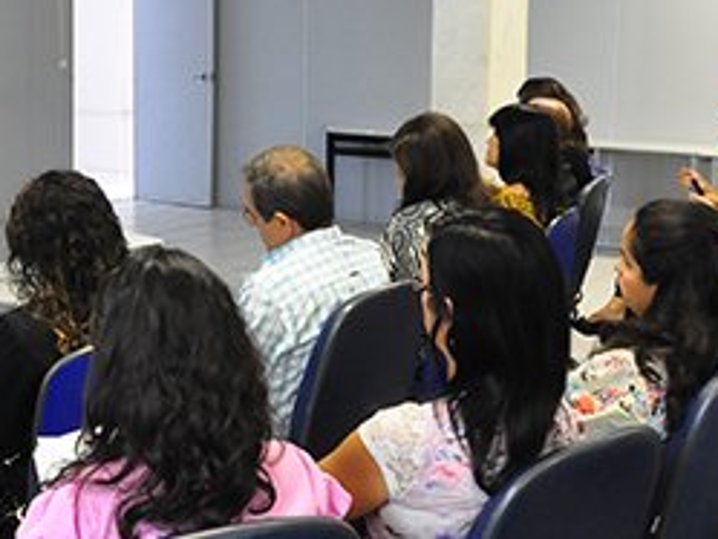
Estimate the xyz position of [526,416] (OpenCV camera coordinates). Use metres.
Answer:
(0.27, 0.24, 2.17)

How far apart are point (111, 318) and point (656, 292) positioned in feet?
4.97

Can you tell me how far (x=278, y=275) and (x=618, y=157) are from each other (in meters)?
6.44

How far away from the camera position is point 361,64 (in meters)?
10.2

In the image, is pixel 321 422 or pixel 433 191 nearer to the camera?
pixel 321 422

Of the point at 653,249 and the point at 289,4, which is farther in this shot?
the point at 289,4

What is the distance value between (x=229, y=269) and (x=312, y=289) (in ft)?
16.1

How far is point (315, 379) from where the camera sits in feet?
9.94

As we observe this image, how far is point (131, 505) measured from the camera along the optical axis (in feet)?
5.70

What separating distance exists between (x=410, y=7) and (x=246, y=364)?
27.5ft

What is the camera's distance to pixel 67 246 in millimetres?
2826

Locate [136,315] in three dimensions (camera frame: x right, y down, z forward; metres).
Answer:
(-0.31, 0.06, 1.79)

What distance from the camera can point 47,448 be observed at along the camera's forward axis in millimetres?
2133

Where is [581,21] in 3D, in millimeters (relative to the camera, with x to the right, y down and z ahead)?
(1539, -1743, 9440)

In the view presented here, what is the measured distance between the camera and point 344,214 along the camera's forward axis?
34.7 ft

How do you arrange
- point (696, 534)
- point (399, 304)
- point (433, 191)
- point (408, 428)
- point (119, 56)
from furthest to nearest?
1. point (119, 56)
2. point (433, 191)
3. point (399, 304)
4. point (696, 534)
5. point (408, 428)

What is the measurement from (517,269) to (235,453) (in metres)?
0.63

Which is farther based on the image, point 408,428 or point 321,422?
point 321,422

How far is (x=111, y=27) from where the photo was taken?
44.0 ft

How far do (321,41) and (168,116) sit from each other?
1.59 metres

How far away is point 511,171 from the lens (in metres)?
5.29

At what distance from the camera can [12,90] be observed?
9835 mm

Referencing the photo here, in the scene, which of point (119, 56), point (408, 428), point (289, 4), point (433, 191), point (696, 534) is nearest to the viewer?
point (408, 428)
